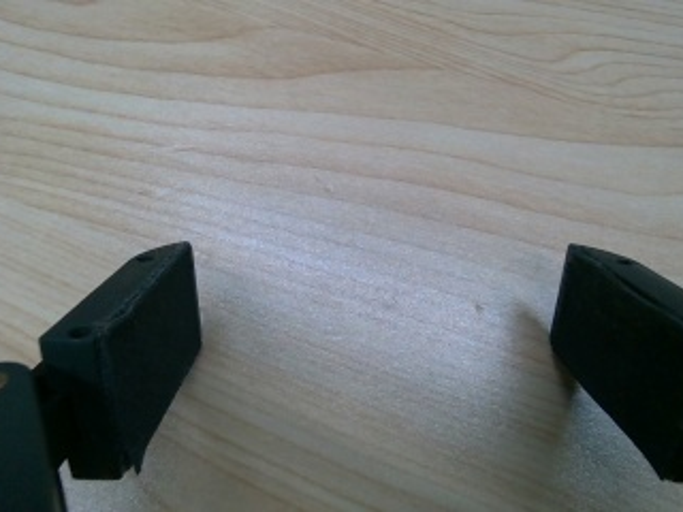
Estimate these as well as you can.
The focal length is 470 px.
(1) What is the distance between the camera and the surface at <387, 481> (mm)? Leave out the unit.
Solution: 89
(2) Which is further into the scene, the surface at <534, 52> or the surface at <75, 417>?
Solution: surface at <534, 52>
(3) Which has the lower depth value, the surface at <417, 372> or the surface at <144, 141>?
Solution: surface at <417, 372>
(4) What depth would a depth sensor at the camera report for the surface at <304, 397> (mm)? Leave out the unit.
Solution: 96
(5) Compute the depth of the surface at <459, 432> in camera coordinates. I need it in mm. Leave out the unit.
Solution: 93
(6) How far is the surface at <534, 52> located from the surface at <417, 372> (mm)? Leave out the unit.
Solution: 110
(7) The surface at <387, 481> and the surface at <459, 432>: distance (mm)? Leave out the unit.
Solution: 17
